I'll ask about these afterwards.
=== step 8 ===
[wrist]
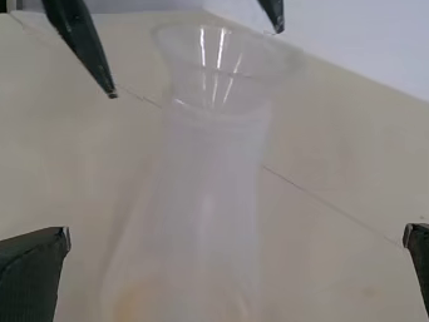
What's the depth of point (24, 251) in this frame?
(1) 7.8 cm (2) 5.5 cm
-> 1
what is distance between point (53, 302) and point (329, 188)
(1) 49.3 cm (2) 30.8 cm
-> 2
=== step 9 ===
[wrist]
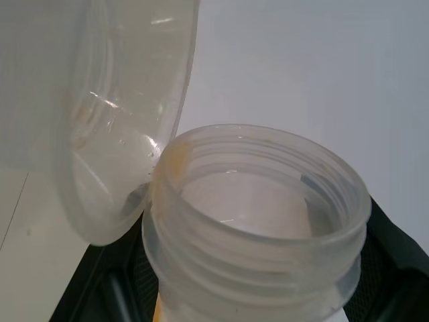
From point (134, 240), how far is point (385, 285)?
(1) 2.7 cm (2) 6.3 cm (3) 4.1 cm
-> 2
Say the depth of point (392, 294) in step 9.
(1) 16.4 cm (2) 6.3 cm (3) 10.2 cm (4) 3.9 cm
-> 2
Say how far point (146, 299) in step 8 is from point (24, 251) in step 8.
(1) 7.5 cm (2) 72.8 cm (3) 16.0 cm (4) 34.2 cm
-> 3
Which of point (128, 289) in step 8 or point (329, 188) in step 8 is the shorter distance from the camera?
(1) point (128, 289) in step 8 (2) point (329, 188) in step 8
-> 1
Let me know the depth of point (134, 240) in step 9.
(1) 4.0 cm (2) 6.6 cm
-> 2
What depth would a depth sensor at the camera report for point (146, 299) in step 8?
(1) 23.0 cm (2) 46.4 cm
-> 1
